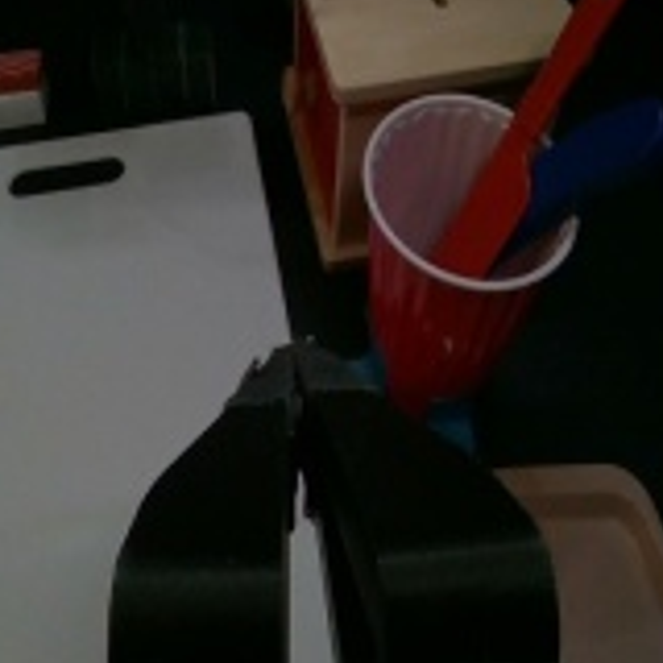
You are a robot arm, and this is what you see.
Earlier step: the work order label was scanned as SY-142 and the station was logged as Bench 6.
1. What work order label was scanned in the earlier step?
SY-142
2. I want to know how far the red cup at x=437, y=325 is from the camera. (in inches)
12.3
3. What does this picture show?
A black gripper is held over a dark surface with a white board, a cup of utensils and a wooden box-like object.
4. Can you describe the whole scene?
A dimly lit dark surface is seen from above, with a black two-fingered gripper in the foreground. A white board with a slot-shaped handle hole lies on the left, and a red cup with a white rim holds a red and a blue utensil on the right. Behind the cup is a light wooden box-like object, and part of a beige tray-like item shows at the lower right.
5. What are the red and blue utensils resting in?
A red cup
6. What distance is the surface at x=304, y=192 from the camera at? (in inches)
18.5
